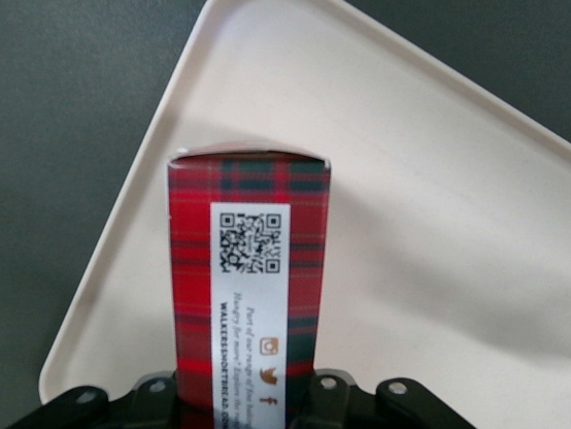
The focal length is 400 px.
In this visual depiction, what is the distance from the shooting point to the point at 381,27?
7.51 inches

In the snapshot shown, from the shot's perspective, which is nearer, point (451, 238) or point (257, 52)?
point (257, 52)

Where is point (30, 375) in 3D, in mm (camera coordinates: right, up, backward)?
(-143, -90, -217)

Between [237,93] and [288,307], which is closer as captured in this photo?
[288,307]

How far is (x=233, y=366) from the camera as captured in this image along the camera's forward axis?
0.359 ft

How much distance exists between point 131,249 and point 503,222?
0.203 m

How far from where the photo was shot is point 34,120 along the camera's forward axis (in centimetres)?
18.8

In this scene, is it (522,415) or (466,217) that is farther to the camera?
(522,415)

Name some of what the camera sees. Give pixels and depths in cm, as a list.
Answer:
- box (248, 276): 10.5 cm
- tray (415, 234): 22.1 cm

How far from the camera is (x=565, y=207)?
226mm

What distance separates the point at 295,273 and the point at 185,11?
0.476 feet

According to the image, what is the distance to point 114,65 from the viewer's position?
187 millimetres

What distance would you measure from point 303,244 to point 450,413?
0.184ft

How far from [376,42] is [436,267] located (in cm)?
12.4

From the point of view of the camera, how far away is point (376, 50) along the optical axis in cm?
19.7

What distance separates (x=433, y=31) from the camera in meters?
0.200

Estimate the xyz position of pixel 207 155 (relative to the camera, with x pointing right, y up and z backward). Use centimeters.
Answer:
(-1.9, 1.5, -9.9)

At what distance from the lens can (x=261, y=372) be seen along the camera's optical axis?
0.110 metres
